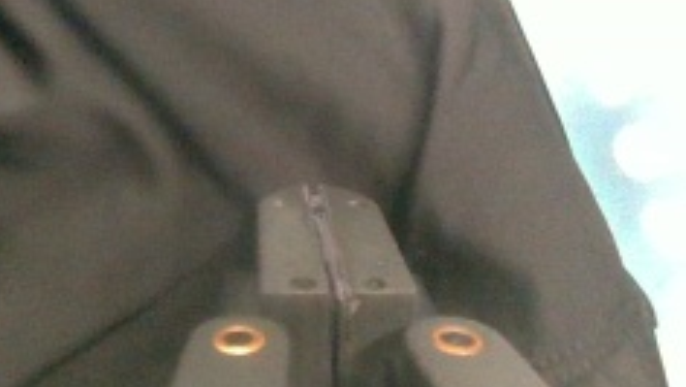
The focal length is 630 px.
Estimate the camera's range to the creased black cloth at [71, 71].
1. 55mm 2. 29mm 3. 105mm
3
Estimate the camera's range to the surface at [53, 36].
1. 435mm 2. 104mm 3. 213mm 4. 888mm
2
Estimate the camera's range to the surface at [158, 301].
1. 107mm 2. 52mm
1
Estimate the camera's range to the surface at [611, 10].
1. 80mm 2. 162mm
2
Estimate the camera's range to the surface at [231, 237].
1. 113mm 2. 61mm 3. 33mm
1
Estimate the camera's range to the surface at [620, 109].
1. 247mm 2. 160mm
2
